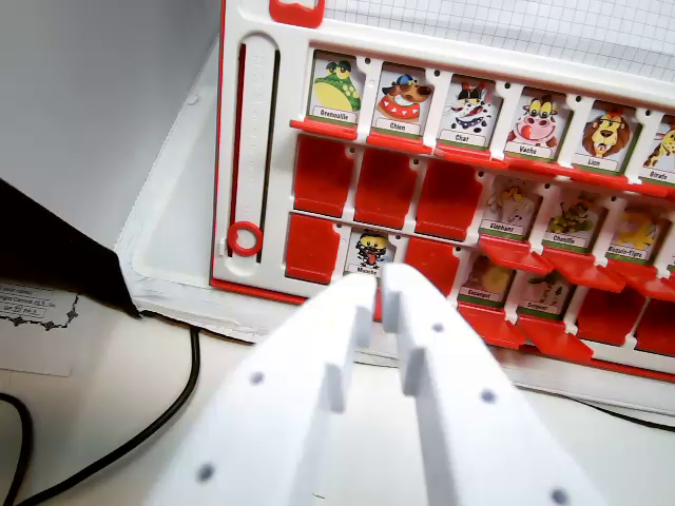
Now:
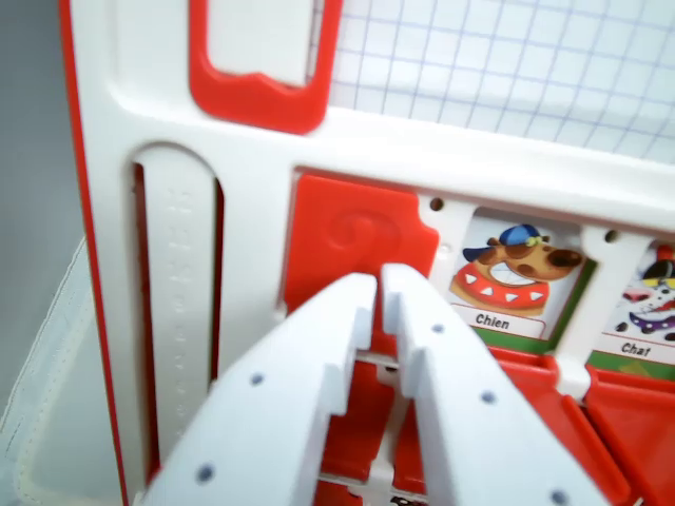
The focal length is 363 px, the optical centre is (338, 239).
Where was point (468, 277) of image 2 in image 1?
[385, 103]
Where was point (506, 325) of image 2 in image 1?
[403, 128]
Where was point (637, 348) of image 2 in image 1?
[462, 137]
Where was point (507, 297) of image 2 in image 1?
[403, 113]
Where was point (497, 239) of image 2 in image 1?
[395, 82]
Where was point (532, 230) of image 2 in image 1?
[409, 77]
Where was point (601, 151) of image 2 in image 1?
[429, 35]
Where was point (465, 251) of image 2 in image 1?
[383, 89]
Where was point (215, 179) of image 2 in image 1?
[277, 50]
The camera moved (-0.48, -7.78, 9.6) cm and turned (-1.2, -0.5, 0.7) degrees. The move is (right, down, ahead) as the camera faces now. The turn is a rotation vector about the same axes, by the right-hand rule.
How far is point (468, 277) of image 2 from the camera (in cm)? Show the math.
Match in image 1: (385, 103)
Lens distortion: small
Corrected for the turn = (385, 103) rotated by (1.2, 0.5, -0.7) degrees = (387, 94)
Parallax in y = 94 − 277 = -183 px
Pixels from centre = 94 − 239 = -145 px
Depth = (focal length × move down − pixels from centre × move ahead) / parallax = (363 × (-7.78) − (-145) × 9.6) / (-183) = (-2824.14 − (-1392)) / (-183) = -1432.14 / (-183) = 7.8 cm
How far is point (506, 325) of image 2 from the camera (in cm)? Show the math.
Match in image 1: (403, 128)
Lens distortion: small
Corrected for the turn = (403, 128) rotated by (1.2, 0.5, -0.7) degrees = (405, 119)
Parallax in y = 119 − 325 = -206 px
Pixels from centre = 119 − 239 = -120 px
Depth = (focal length × move down − pixels from centre × move ahead) / parallax = (363 × (-7.78) − (-120) × 9.6) / (-206) = (-2824.14 − (-1152)) / (-206) = -1672.14 / (-206) = 8.1 cm
